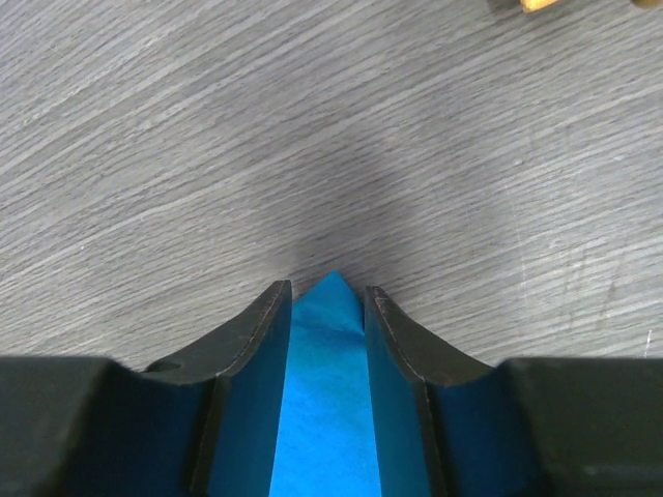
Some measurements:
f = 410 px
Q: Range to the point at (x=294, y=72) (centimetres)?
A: 14.3 cm
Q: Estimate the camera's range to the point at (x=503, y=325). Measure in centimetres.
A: 14.4 cm
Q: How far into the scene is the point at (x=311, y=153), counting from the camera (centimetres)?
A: 14.7 cm
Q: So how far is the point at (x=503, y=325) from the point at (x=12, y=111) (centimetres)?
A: 21.5 cm
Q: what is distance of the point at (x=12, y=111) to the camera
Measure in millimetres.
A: 169 mm
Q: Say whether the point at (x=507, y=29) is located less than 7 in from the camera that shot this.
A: yes
